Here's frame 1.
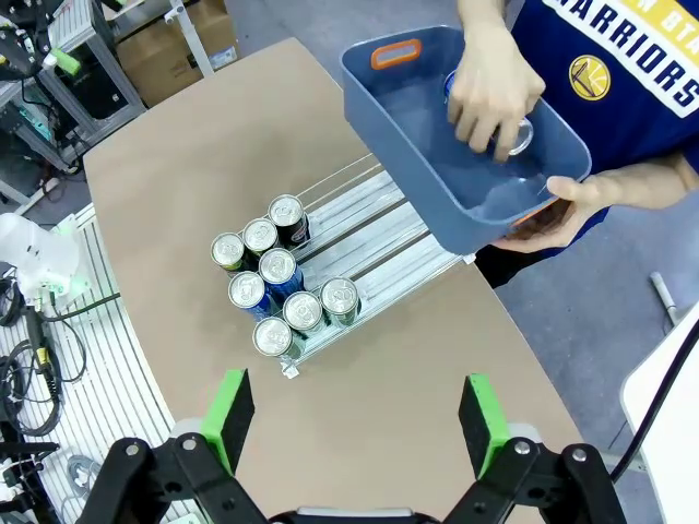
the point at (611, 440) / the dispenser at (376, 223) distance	1562 millimeters
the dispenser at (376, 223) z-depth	692 millimeters
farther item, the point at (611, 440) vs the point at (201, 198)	the point at (611, 440)
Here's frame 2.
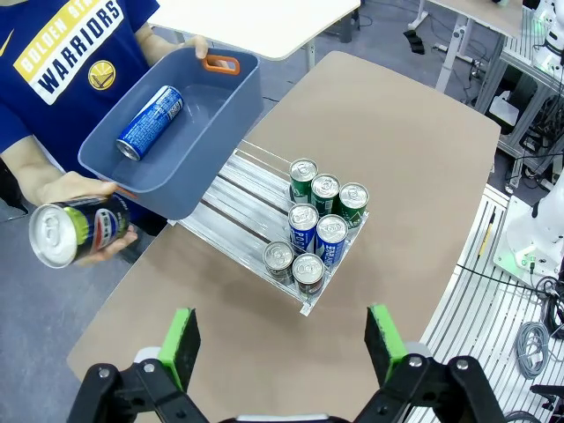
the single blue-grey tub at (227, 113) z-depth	431 millimeters
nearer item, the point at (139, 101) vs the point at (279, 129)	the point at (139, 101)
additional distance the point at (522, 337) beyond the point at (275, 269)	97 millimeters
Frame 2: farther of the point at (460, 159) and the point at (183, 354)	the point at (460, 159)
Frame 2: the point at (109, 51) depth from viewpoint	516 millimeters
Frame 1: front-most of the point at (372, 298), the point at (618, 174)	the point at (618, 174)
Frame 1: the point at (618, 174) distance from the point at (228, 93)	776 millimeters
